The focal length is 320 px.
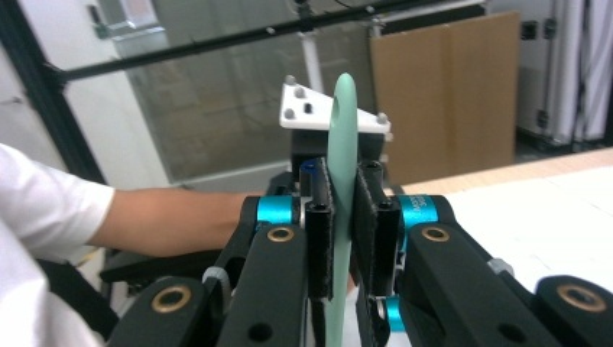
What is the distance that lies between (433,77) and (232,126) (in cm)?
155.1

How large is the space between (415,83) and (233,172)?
163.5cm

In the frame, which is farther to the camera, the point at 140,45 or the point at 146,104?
the point at 146,104

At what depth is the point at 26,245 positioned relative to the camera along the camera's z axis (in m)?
0.342

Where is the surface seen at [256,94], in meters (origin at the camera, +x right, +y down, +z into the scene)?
(-0.391, -0.613, 2.461)

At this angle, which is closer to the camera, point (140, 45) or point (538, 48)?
point (538, 48)

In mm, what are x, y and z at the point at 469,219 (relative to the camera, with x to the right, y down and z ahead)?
(236, 67, 454)

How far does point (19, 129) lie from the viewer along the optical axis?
1.855m

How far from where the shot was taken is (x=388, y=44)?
166.3 centimetres

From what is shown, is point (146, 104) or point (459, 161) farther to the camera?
point (146, 104)

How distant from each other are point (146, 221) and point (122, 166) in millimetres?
2599

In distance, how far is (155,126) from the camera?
2.537 meters

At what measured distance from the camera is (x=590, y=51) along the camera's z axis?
1060mm

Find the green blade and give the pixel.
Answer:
(343, 123)

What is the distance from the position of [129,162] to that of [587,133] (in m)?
2.898

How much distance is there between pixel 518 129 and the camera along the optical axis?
2.102m

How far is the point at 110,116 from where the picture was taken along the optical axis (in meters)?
2.458

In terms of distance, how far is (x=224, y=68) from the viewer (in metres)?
2.391
